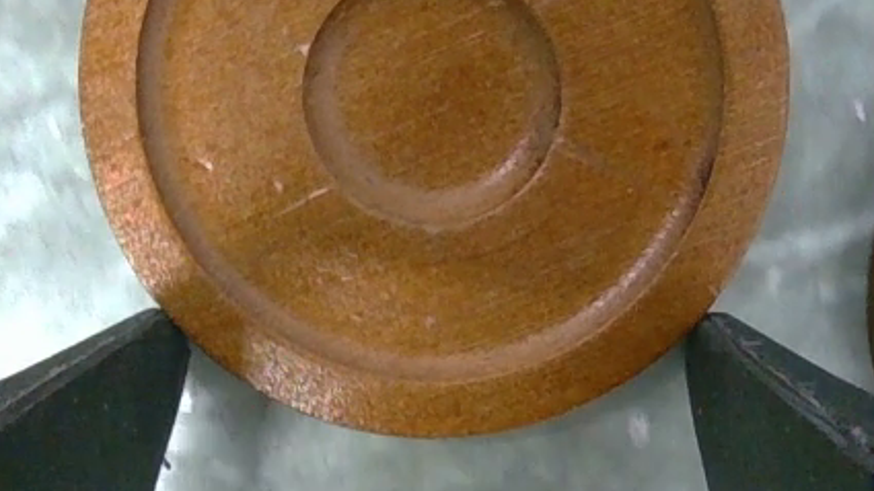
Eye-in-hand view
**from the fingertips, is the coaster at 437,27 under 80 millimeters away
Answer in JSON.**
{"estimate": true}

